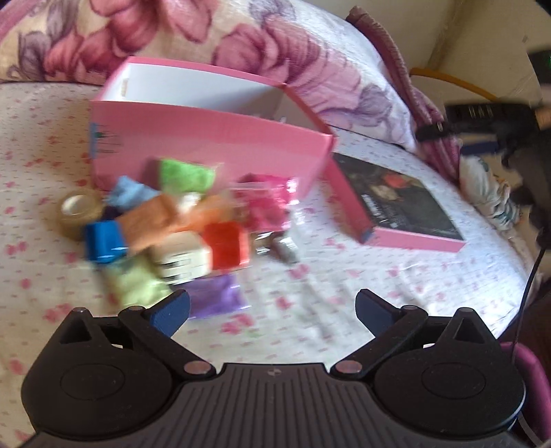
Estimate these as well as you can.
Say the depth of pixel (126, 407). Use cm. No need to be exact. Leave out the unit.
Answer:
4
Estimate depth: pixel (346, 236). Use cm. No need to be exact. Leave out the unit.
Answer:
34
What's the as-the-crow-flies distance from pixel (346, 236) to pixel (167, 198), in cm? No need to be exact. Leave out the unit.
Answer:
23
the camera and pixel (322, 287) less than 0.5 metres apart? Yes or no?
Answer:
Yes.
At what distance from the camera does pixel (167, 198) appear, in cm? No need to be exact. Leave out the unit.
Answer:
22
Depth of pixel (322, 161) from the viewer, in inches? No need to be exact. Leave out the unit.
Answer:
12
